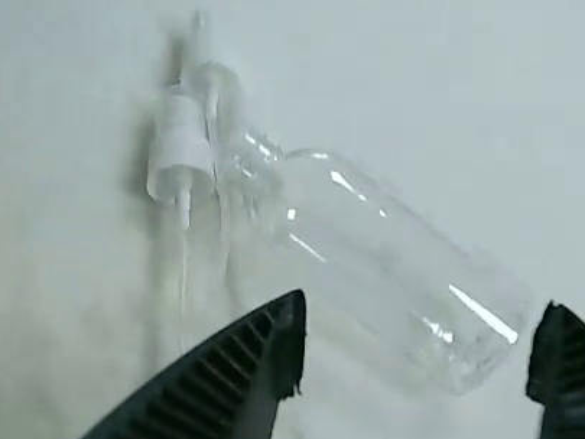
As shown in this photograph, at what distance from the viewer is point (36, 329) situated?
0.676 feet

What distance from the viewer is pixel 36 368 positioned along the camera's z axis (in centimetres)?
20.0

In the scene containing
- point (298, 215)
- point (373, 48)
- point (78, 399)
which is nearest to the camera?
point (78, 399)

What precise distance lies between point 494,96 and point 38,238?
23.8 centimetres

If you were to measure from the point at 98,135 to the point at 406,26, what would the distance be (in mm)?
182

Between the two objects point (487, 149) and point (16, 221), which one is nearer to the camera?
point (16, 221)

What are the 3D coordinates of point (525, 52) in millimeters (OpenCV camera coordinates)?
(137, -98, 375)

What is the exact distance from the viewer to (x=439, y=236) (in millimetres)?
276

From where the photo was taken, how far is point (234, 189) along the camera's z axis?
25.3cm

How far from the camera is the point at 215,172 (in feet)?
0.823

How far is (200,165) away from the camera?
0.240 metres

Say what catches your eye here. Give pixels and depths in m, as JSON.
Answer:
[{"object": "bottle", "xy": [370, 253], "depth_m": 0.260}]

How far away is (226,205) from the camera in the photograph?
0.816 ft

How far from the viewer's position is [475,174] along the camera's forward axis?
305 millimetres

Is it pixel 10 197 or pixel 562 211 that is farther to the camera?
pixel 562 211

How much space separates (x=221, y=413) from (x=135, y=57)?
21.6 cm

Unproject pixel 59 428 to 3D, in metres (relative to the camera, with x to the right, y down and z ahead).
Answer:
(-0.066, 0.060, 0.193)

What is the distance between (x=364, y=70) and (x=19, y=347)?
20.2cm
